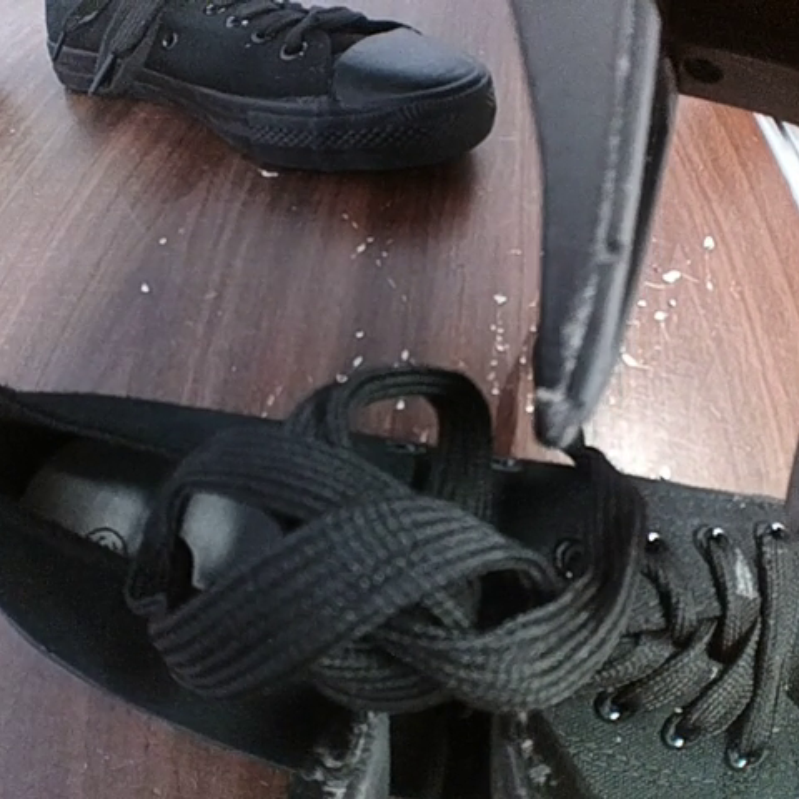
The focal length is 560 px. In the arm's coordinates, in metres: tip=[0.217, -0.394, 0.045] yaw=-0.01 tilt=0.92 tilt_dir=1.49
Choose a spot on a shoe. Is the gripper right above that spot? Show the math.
Shoe: at (328, 90)
Going straight down, the gripper lands at: (439, 706)
Gap right in the picture ≈ -0.040 m
Gap up in the picture ≈ 0.182 m
Picture right, in the arm's axes = (cos(yaw), sin(yaw)) = (cos(-0.01), sin(-0.01)) = (1.000, -0.010)
Picture up, in the arm's axes = (-sin(yaw), cos(yaw)) = (0.010, 1.000)
Move = gap right * picture right + gap up * picture up = -0.040 * (1.000, -0.010) + 0.182 * (0.010, 1.000) = (-0.038, 0.182) m
New position = tip + move = (0.217, -0.394) + (-0.038, 0.182) = (0.179, -0.212) m
Length of the move = sqrt((-0.038)^2 + 0.182^2) = 0.186 m
Lined up (within 0.02 m)? 0.186 >= 0.02, so no
